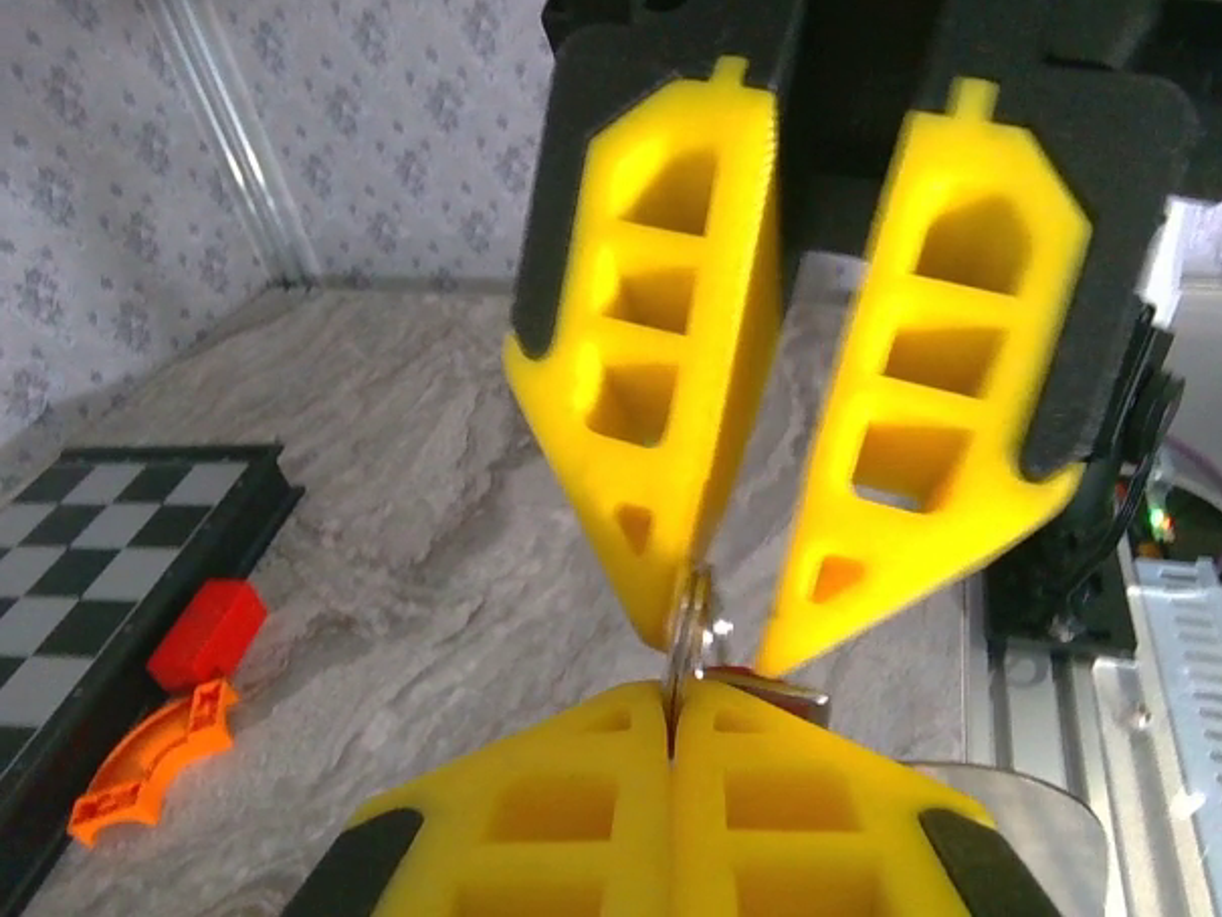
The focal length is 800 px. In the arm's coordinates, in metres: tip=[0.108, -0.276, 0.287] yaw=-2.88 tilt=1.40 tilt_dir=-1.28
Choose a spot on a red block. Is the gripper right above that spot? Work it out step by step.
Red block: at (223, 619)
Spot straight below the gripper: (667, 731)
Offset right in the image ≈ -0.281 m
Offset up in the image ≈ 0.242 m
Image right, in the arm's axes = (cos(yaw), sin(yaw)) = (cos(-2.88), sin(-2.88)) = (-0.966, -0.259)
Image up, in the arm's axes = (-sin(yaw), cos(yaw)) = (0.259, -0.966)
Move = offset right · image right + offset up · image up = -0.281 · (-0.966, -0.259) + 0.242 · (0.259, -0.966) = (0.334, -0.161) m
Target = tip + move = (0.108, -0.276) + (0.334, -0.161) = (0.442, -0.437) m
Length of the move = √(0.334² + (-0.161)²) = 0.371 m
Lined up (within 0.02 m)? 0.371 ≥ 0.02, so no
